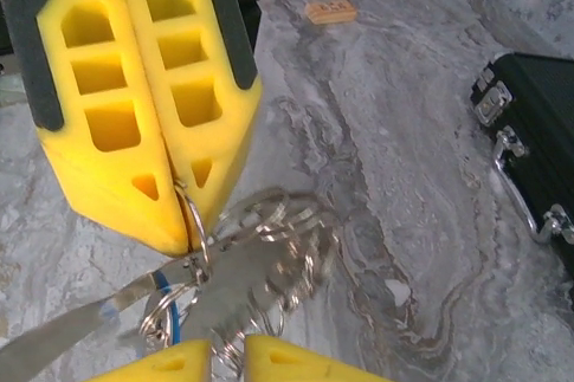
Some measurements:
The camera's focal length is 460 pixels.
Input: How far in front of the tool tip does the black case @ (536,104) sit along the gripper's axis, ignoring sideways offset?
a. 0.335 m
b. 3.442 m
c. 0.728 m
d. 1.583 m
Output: a.
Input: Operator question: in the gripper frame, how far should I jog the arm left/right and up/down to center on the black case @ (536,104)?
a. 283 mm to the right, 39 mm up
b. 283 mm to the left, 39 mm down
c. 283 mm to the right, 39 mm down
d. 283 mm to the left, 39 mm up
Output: c.
